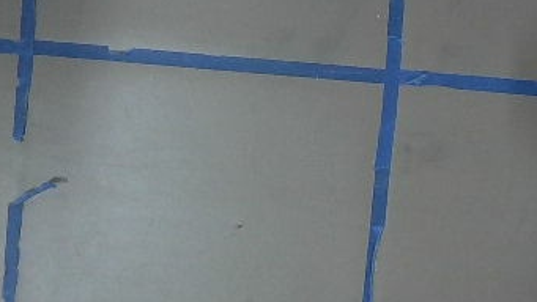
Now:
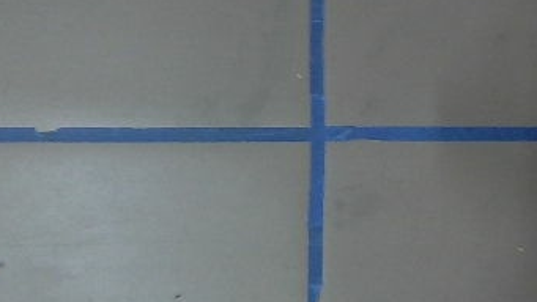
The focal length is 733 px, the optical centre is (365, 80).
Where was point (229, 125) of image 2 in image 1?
[303, 59]
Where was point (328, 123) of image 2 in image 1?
[403, 66]
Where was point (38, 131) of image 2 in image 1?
[111, 50]
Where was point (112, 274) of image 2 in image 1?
[175, 199]
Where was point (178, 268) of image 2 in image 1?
[241, 198]
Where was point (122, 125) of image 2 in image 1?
[195, 50]
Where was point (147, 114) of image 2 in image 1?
[221, 41]
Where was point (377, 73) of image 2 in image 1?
[457, 19]
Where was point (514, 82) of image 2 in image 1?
out of view
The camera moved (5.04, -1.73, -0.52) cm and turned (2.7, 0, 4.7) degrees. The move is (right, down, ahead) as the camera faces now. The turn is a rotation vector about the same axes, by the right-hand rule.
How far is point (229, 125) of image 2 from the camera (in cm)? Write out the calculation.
Match in image 1: (303, 59)
Lens distortion: small
Corrected for the turn = (303, 59) rotated by (-2.7, 0, -4.7) degrees = (303, 99)
Shift in x = 303 - 229 = 74 px
Pixels from centre = 303 - 365 = -62 px
Depth = (focal length * move right - pixels from centre * move ahead) / shift = (733 * 5.04 - (-62) * (-0.52)) / 74 = (3694.32 - 32.24) / 74 = 3662.08 / 74 = 49.5 cm
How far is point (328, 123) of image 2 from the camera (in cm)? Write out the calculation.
Match in image 1: (403, 66)
Lens distortion: small
Corrected for the turn = (403, 66) rotated by (-2.7, 0, -4.7) degrees = (403, 97)
Shift in x = 403 - 328 = 75 px
Pixels from centre = 403 - 365 = 38 px
Depth = (focal length * move right - pixels from centre * move ahead) / shift = (733 * 5.04 - 38 * (-0.52)) / 75 = (3694.32 - (-19.76)) / 75 = 3714.08 / 75 = 49.5 cm
